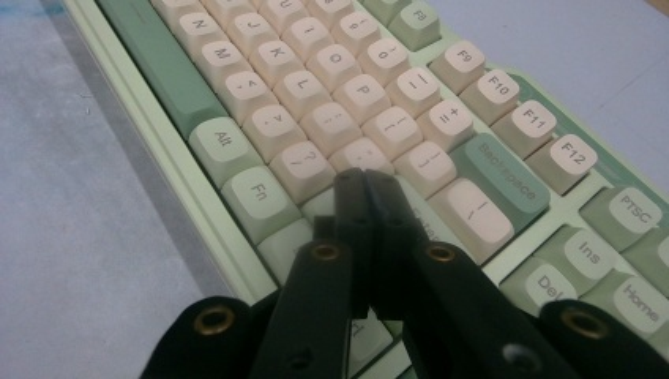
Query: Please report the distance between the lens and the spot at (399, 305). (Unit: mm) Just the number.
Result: 78
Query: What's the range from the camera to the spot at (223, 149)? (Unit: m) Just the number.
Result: 0.113
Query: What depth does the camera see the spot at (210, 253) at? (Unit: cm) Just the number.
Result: 10.8
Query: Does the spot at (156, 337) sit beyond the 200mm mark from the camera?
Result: No
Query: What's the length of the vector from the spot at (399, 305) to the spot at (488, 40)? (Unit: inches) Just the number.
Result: 7.9
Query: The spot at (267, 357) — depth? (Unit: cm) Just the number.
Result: 4.8
